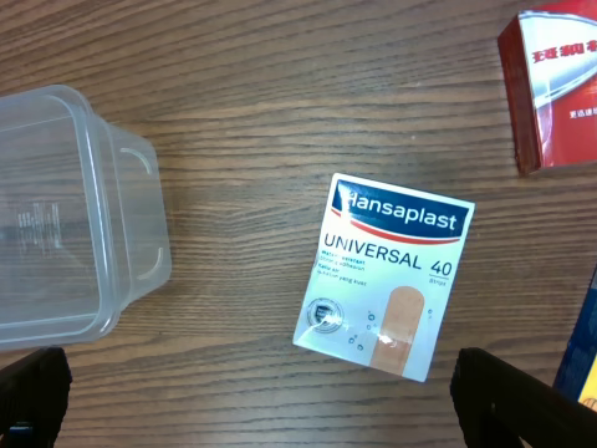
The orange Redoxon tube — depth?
no orange Redoxon tube in view
Point to a white Hansaplast plaster box, then give the depth in cm.
(383, 274), 23 centimeters
Does the point at (275, 355) appear closer to the camera than the red box in this picture? Reply YES or NO.
NO
